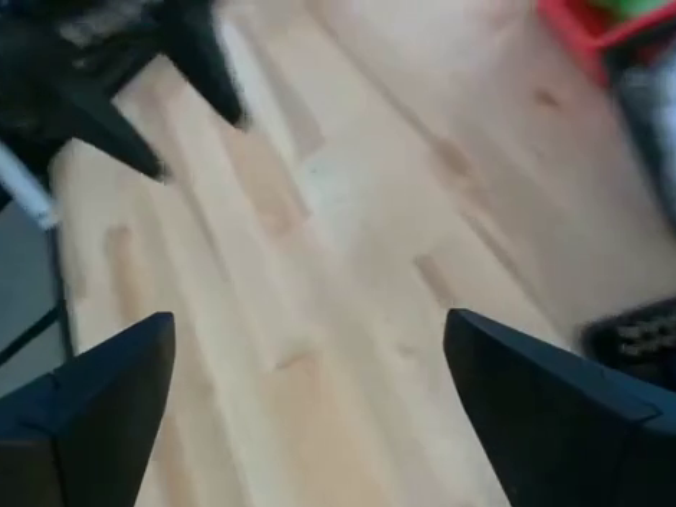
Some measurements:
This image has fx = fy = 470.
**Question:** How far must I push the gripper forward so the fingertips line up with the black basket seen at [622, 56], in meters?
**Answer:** 0.161 meters

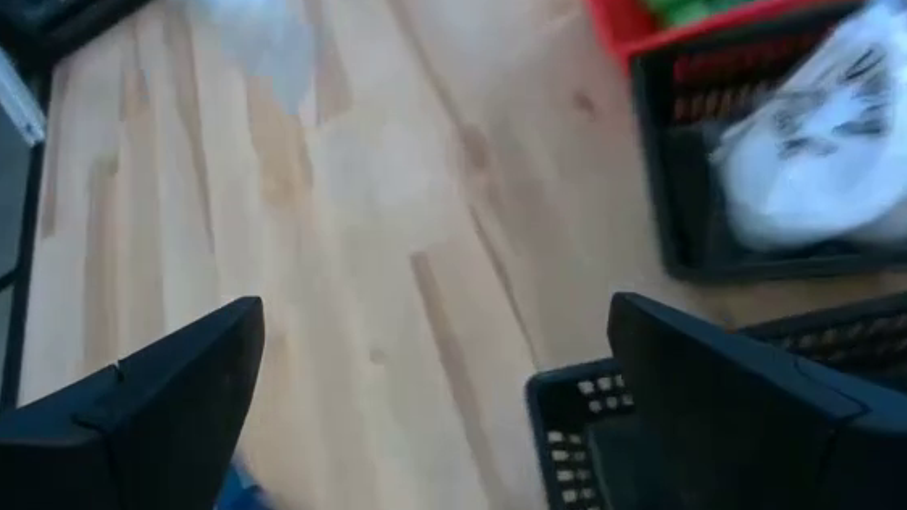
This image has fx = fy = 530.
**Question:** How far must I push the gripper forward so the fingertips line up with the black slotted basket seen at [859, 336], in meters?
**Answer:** 0.062 meters

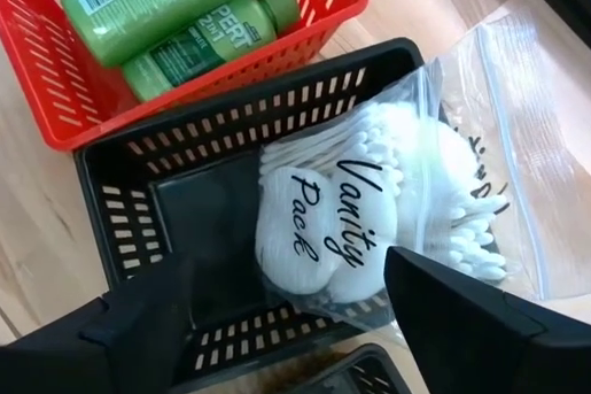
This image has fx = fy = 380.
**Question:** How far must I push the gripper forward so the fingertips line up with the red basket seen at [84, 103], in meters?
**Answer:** 0.104 meters

